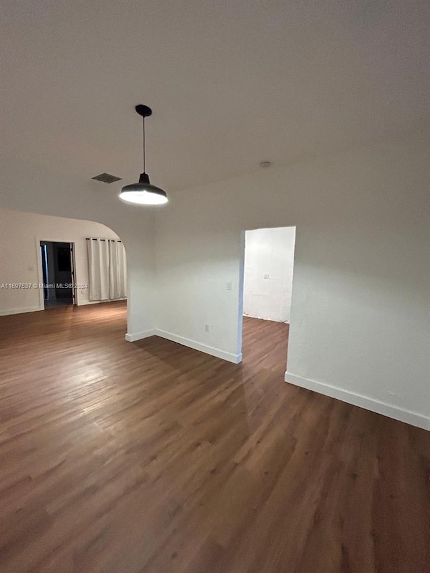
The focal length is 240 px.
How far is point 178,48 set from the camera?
1.37 metres

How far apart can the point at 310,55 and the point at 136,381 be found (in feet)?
11.5

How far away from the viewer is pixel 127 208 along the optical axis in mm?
4258

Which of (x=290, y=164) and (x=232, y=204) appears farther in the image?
(x=232, y=204)

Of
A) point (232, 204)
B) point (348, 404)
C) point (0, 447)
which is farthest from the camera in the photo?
point (232, 204)

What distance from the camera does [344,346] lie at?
2.73 meters

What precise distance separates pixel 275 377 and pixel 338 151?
2.85m

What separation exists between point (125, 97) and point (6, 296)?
6.83 meters

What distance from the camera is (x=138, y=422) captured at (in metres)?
2.36

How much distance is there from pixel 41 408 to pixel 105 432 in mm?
877

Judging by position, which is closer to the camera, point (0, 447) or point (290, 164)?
point (0, 447)

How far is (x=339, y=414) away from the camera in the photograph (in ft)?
8.36

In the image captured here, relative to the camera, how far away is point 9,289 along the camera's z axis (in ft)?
20.8

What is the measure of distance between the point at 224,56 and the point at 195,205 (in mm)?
2567

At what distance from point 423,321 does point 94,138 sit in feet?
12.2

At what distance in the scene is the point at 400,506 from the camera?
63.4 inches

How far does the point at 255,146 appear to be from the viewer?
252cm

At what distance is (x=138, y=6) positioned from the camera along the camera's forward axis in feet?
3.74

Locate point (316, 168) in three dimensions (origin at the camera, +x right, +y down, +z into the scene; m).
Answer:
(1.17, -1.37, 2.77)

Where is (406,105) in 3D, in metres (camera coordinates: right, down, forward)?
(1.46, -1.38, 1.82)

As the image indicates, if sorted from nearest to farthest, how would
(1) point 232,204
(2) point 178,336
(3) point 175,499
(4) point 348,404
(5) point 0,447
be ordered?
(3) point 175,499, (5) point 0,447, (4) point 348,404, (1) point 232,204, (2) point 178,336

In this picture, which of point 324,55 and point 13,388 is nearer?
point 324,55

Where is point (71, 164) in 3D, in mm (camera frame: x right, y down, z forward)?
(-1836, -1565, 3053)
